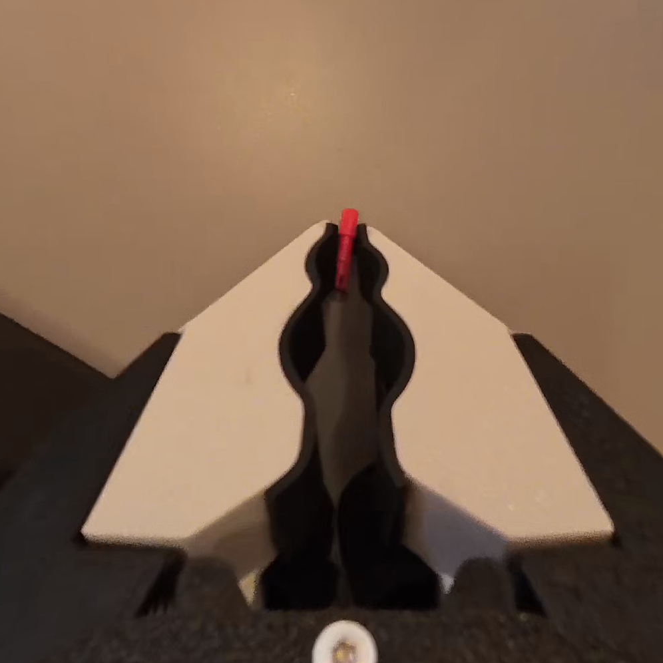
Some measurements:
depth of pixel (538,359): 8.9 cm
lens-to-pixel (531,202) distance: 16.4 cm
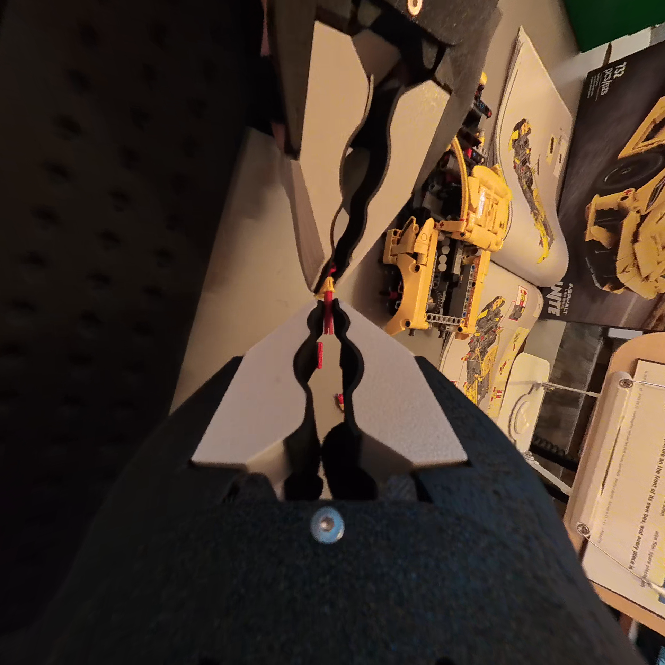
depth of pixel (394,274): 28.4 cm
lens-to-pixel (364,218) distance: 13.5 cm
